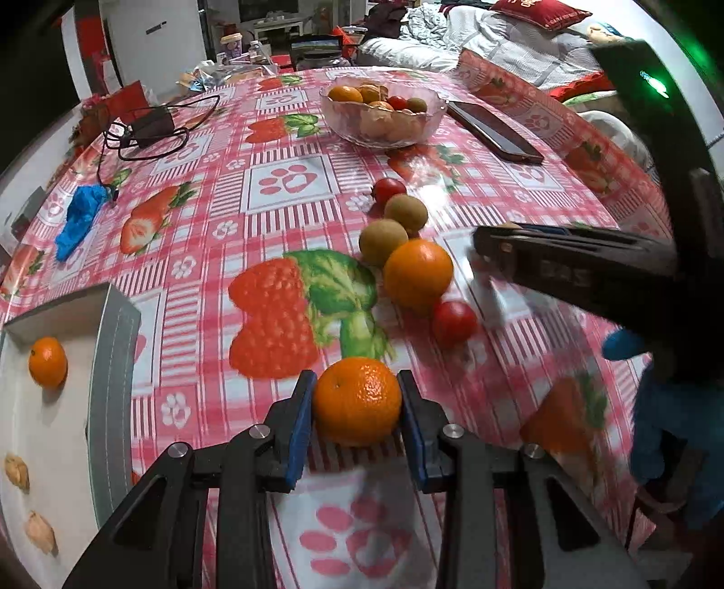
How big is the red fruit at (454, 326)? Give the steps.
Real size ~ 2.1 cm
Endpoints: (448, 300), (459, 343)
Apparent size = sqrt((459 - 448)**2 + (343 - 300)**2) = 44 px
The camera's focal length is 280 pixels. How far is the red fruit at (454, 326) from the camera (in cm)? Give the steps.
Distance from the camera = focal length * real size / apparent size = 280 * 2.1 / 44 = 13.4 cm
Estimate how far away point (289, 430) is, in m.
0.074
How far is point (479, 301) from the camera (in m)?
0.147
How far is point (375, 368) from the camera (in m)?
0.099
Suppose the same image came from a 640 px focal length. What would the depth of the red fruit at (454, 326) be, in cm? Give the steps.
Distance from the camera = focal length * real size / apparent size = 640 * 2.1 / 44 = 30.5 cm
